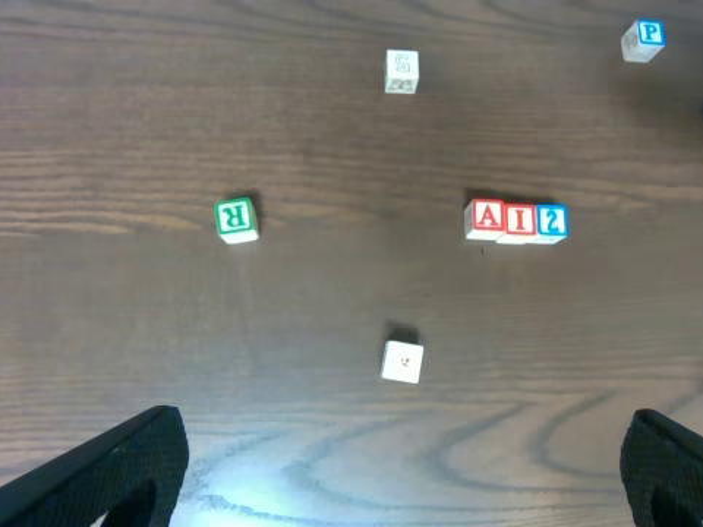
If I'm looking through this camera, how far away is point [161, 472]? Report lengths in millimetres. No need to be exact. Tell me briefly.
Point [161, 472] sits about 91mm away.
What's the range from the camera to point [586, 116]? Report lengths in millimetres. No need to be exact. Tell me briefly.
Looks like 478mm.
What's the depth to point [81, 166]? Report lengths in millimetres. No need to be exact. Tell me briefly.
I'd estimate 454mm.
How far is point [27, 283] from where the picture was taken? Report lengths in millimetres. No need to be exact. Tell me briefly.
Close to 432mm.
